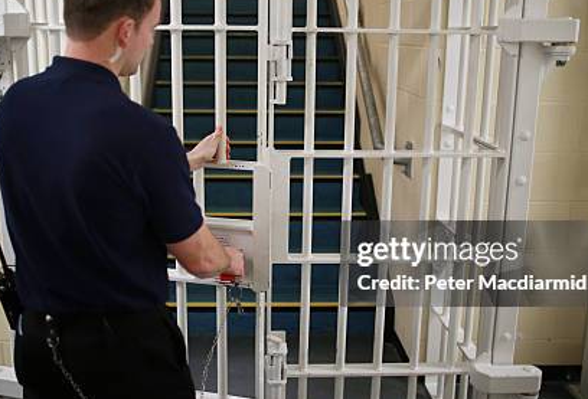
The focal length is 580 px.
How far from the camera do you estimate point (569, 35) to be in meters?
1.56

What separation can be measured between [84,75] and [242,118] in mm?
2352

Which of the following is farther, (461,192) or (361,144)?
(361,144)

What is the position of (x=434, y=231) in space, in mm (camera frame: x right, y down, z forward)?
(538, 119, 2268)

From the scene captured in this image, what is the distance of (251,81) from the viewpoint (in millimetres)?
3744

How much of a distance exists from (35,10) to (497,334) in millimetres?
1725

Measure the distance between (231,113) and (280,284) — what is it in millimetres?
1013

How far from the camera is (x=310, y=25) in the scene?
165 cm

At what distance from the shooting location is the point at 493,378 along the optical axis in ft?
5.93

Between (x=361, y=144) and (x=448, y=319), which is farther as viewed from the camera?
(x=361, y=144)

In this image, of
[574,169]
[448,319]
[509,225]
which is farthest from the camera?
[574,169]

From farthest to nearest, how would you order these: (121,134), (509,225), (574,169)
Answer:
1. (574,169)
2. (509,225)
3. (121,134)

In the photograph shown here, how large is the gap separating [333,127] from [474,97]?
66.6 inches

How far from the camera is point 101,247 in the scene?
1194 millimetres

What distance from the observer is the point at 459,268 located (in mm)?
2108

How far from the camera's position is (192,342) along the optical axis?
301 centimetres

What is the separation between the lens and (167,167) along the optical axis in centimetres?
118

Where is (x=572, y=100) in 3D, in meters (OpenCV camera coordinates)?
(1.21, -0.44, 2.57)

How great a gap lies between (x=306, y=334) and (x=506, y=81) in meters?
1.00

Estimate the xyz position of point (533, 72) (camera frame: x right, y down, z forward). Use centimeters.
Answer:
(68, -36, 165)

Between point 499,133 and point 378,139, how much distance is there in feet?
4.39

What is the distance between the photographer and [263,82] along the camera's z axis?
1.57 m

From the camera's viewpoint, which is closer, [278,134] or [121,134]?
[121,134]
